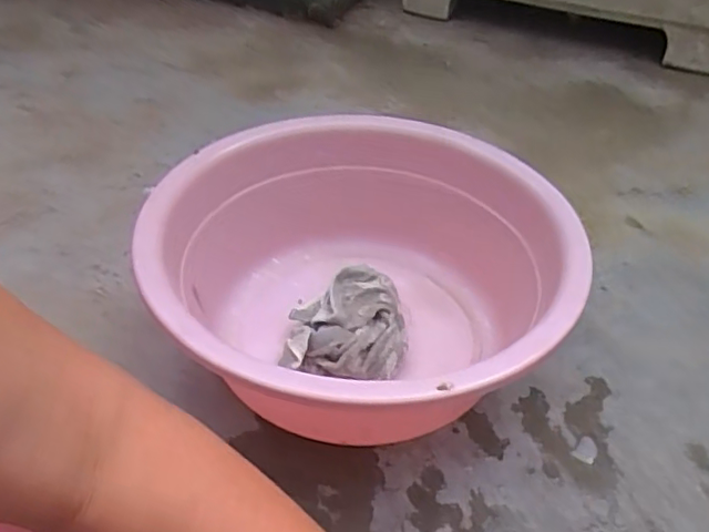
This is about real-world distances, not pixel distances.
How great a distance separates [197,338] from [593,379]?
17.73 inches

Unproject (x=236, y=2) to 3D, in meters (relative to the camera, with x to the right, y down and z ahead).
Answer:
(-0.244, -0.544, 1.370)

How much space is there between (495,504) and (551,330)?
180mm

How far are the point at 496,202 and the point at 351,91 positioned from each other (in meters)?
0.495

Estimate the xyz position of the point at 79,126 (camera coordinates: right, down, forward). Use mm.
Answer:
(-441, -223, 1065)

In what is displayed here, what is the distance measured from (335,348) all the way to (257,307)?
0.154 m

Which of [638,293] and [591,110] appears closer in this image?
[638,293]

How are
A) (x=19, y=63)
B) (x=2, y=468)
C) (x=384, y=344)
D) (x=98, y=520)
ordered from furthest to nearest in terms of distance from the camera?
(x=19, y=63) > (x=384, y=344) > (x=98, y=520) > (x=2, y=468)

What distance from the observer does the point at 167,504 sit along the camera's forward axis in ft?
0.867

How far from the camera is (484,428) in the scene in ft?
2.245

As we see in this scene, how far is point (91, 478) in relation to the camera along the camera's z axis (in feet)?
0.843

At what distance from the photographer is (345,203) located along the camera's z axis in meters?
0.847

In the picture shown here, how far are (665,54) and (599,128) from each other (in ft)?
1.237

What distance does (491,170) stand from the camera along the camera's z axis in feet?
2.496

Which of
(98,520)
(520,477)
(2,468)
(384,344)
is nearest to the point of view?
(2,468)

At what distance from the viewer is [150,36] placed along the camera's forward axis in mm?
1281

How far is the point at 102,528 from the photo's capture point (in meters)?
0.262

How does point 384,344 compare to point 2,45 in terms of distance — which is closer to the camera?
point 384,344

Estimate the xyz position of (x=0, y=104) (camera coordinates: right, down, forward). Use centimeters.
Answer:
(-59.0, -26.9, 110.9)

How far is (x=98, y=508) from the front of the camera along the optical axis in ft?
0.852

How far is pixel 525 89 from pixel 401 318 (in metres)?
0.695

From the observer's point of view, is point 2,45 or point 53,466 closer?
point 53,466

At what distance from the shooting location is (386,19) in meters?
1.406
